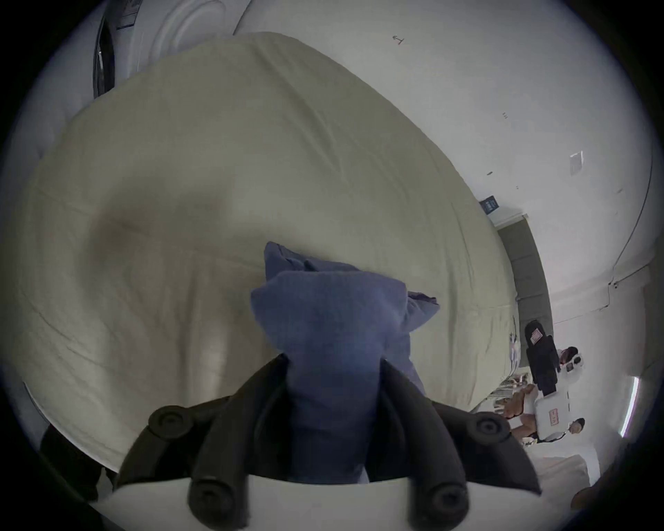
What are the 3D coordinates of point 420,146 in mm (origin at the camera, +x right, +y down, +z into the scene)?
(311, -424, 566)

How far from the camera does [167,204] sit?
0.116m

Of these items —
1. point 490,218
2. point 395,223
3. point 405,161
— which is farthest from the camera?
point 490,218

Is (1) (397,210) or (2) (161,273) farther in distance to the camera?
(1) (397,210)

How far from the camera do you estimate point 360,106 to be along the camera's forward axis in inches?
15.42

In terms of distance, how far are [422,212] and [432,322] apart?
0.701 feet

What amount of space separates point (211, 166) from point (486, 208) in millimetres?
1726

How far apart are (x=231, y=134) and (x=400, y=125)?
61.6cm

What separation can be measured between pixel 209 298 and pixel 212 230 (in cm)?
5.4

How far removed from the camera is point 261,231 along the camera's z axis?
0.523 ft

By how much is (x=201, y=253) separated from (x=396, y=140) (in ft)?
1.692

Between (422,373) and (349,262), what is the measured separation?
18.9 cm

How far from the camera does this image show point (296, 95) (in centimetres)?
25.6

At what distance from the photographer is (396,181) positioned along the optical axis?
1.091ft

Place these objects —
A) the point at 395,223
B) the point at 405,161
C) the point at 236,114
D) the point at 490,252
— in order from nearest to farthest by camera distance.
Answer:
the point at 236,114, the point at 395,223, the point at 405,161, the point at 490,252

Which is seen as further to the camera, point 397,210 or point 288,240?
point 397,210

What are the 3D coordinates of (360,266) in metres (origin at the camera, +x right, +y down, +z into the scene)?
(0.030, 0.000, 0.213)

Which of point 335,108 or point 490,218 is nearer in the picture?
point 335,108

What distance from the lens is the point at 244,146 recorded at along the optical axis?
17.1cm

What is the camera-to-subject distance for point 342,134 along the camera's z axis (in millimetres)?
284

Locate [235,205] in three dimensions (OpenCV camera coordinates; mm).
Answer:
(-84, -53, 152)

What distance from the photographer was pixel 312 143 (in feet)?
0.764

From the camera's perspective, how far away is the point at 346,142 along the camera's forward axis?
28.0 cm
